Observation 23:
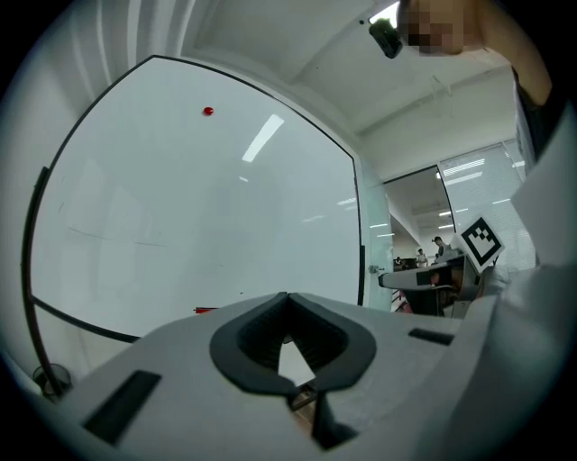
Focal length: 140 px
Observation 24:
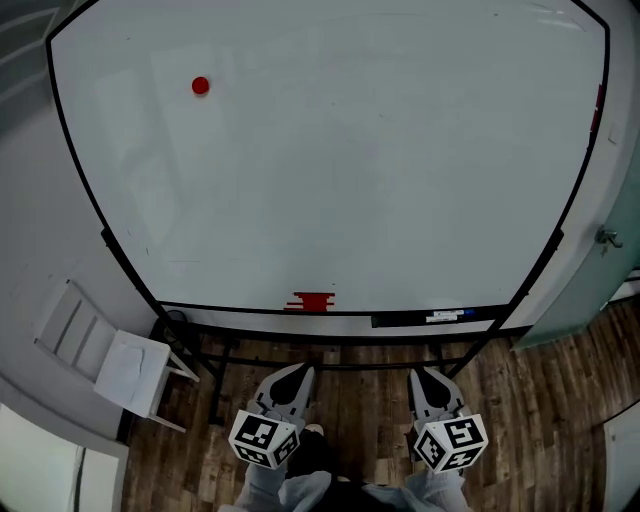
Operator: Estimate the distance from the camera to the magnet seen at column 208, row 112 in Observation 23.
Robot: approximately 300 millimeters
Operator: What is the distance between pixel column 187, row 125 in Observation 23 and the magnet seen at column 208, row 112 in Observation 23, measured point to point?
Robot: approximately 86 millimeters
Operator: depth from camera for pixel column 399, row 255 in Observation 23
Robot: approximately 3675 millimeters
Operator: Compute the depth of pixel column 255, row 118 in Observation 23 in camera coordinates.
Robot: approximately 398 millimeters
